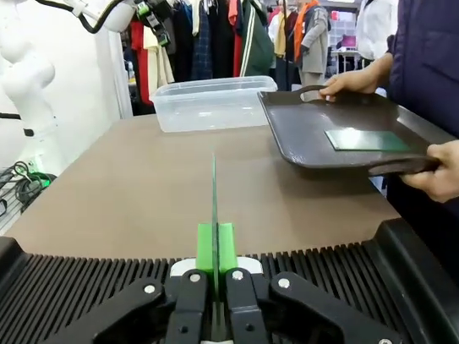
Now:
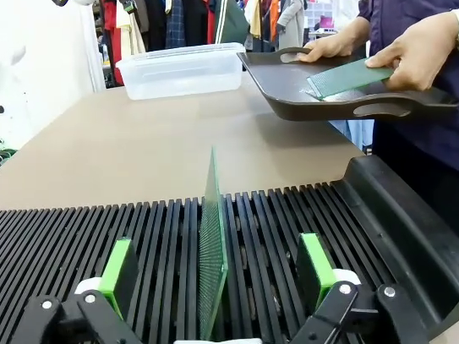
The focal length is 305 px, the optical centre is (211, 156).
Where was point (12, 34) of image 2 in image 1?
[42, 57]
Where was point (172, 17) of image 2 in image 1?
[199, 40]
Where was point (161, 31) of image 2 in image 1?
[188, 54]
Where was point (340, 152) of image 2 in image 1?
[367, 204]
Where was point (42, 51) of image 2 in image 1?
[69, 69]
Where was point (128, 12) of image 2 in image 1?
[162, 45]
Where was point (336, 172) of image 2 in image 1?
[367, 230]
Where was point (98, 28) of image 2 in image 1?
[123, 43]
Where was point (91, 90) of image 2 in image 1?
[118, 111]
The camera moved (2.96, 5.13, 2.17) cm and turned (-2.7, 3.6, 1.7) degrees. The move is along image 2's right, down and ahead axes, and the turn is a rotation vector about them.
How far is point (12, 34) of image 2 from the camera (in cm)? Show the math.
In image 1: (42, 57)
Lens distortion: too large to triangulate
Depth by eye ~ 78.0 cm
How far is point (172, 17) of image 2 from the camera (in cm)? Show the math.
In image 1: (199, 40)
Lens distortion: too large to triangulate
Depth by eye ~ 175.3 cm
